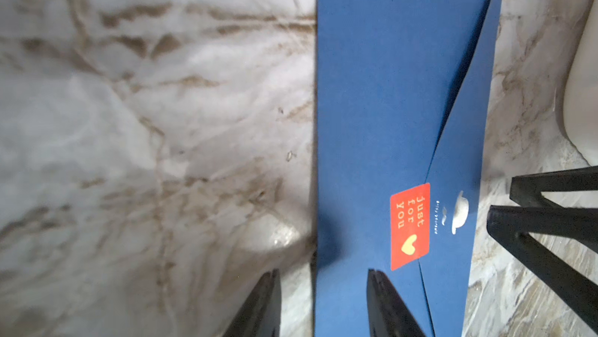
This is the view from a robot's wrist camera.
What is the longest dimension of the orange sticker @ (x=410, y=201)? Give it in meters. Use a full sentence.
The longest measurement of the orange sticker @ (x=410, y=201) is around 0.036 meters.
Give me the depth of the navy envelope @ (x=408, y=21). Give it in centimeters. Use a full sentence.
The navy envelope @ (x=408, y=21) sits 10.9 centimeters from the camera.
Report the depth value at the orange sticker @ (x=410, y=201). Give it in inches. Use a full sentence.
The range from the camera to the orange sticker @ (x=410, y=201) is 4.8 inches.
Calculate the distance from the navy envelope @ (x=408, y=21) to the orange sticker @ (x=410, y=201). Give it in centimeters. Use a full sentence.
The segment joining the navy envelope @ (x=408, y=21) and the orange sticker @ (x=410, y=201) has a length of 7.7 centimeters.
